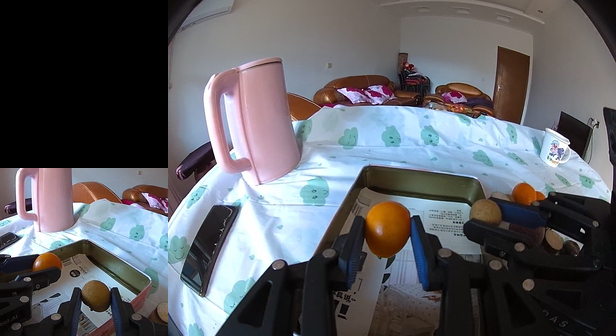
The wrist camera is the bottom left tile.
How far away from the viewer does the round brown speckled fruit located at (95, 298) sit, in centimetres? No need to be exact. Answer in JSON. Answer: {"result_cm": 10}
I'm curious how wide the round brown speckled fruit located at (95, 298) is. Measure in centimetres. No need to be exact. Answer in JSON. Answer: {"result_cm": 3}
